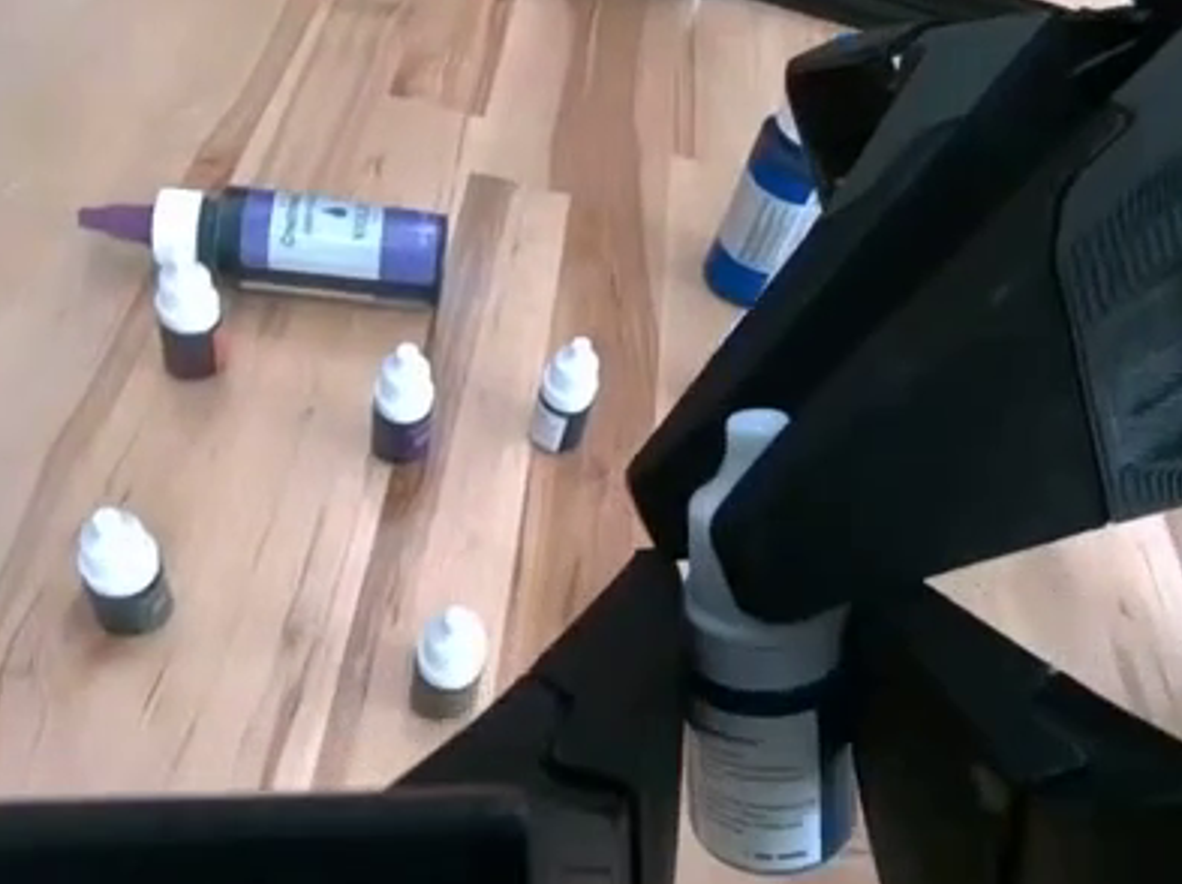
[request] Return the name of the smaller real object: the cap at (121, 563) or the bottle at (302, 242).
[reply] cap
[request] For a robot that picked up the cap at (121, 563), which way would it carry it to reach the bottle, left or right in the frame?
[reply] right
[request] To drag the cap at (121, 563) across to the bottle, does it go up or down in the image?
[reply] up
